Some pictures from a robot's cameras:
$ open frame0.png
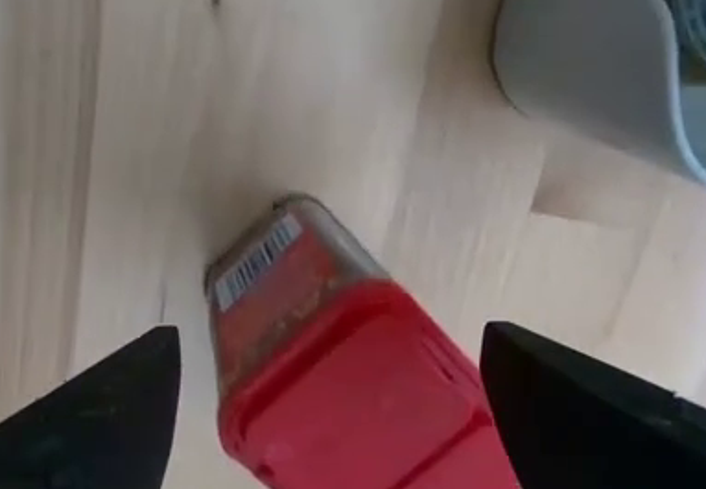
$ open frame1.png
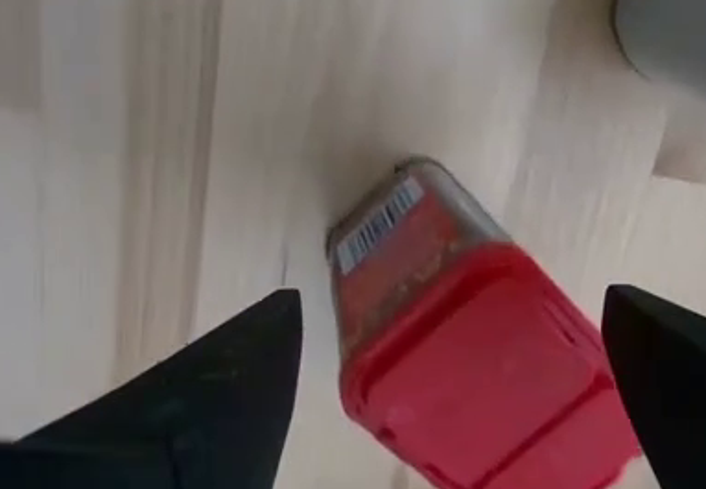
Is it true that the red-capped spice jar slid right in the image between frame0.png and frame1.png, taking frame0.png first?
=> yes
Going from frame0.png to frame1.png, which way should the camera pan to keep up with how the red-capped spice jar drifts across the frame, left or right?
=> right
